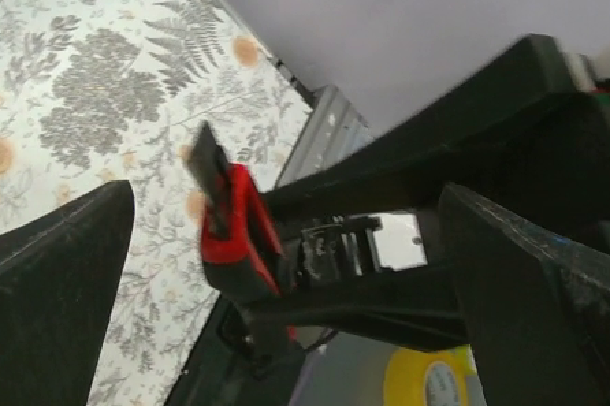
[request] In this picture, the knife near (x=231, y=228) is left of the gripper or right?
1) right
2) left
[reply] 2) left
